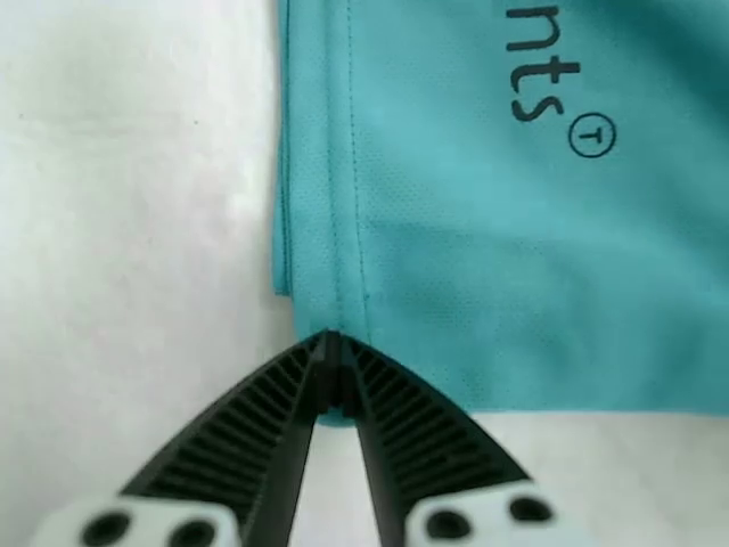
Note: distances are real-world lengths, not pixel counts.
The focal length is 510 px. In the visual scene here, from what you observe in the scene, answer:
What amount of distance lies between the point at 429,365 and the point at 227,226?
67mm

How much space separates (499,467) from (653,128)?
0.321ft

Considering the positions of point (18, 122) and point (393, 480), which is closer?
point (393, 480)

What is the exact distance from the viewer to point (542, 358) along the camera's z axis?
0.438 ft

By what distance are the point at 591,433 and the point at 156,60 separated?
155 millimetres

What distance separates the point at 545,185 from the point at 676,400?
0.063m

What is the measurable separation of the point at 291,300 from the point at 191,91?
6.6 cm

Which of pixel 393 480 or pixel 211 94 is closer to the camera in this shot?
pixel 393 480

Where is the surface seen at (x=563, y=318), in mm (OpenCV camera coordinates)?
(51, 11, 133)

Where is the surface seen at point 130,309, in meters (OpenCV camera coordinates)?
(-0.066, 0.010, 0.145)

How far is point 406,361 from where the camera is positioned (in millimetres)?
138

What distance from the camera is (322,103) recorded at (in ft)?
0.453

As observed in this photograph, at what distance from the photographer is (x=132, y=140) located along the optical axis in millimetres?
147

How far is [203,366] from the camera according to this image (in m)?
0.142

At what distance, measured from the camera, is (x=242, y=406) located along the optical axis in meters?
0.100

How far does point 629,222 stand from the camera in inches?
5.20

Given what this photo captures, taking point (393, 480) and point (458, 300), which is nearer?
point (393, 480)

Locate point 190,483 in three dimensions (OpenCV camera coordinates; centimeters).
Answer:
(-2.8, 3.3, 8.2)

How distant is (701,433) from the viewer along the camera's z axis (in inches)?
5.02

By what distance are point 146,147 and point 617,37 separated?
0.129 metres

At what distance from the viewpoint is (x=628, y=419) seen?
130 millimetres
